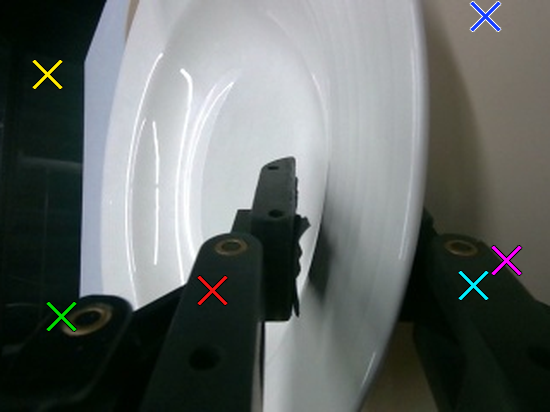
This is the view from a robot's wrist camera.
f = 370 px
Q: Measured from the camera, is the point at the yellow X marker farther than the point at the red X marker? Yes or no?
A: Yes
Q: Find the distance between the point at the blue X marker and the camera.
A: 3.3 inches
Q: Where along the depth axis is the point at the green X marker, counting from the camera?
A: 2.6 inches
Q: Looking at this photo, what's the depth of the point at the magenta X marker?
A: 2.9 inches
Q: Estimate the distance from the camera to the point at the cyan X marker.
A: 2.5 inches
